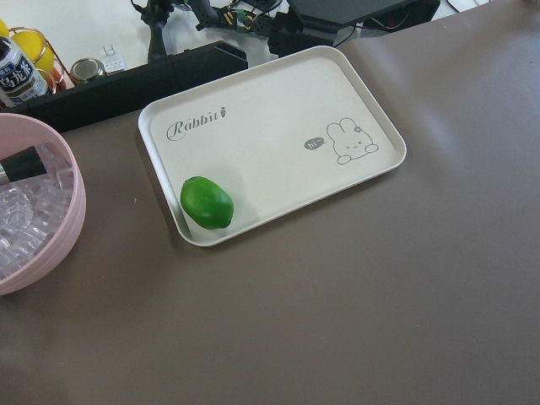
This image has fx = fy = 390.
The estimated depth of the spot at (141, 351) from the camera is 410 mm.
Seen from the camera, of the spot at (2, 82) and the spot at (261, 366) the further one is the spot at (2, 82).
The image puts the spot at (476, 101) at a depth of 550 mm.
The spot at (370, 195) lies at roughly 488 mm from the camera.
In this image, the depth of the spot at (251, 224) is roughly 469 mm.
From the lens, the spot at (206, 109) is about 540 mm away.
